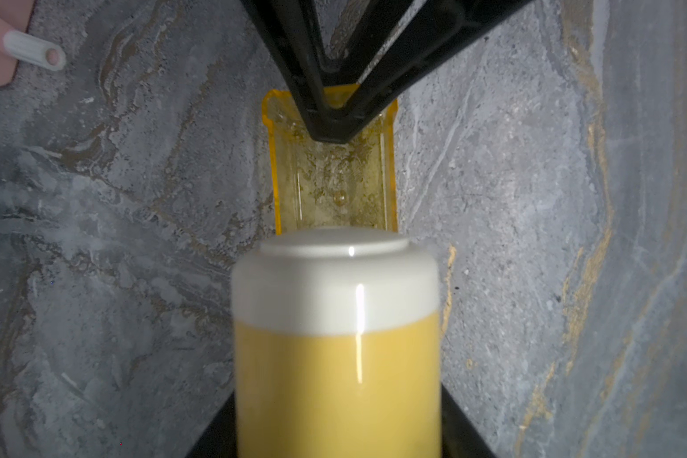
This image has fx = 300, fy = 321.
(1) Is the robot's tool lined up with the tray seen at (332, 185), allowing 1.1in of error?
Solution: no
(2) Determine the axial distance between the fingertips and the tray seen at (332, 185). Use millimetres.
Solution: 62mm
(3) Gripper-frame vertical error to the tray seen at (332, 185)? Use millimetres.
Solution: 41mm up
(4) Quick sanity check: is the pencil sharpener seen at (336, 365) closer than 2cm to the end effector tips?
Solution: no
